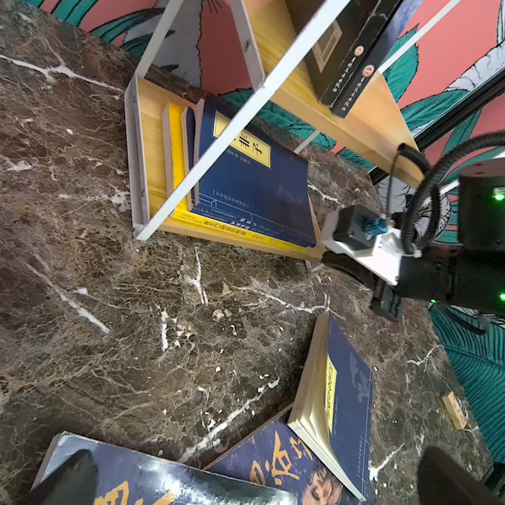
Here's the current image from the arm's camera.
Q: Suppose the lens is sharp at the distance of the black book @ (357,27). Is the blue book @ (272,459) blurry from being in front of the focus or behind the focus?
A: behind the focus
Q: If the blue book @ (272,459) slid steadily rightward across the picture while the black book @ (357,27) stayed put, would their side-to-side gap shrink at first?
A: yes
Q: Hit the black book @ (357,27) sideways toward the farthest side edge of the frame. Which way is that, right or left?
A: left
